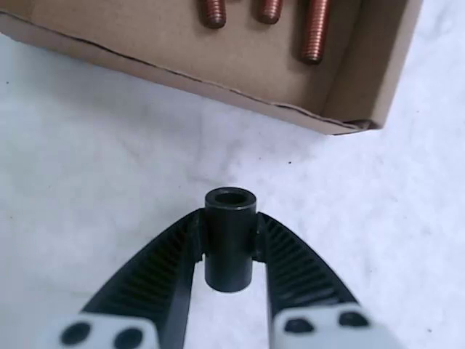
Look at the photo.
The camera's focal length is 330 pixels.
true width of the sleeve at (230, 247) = 2.0 cm
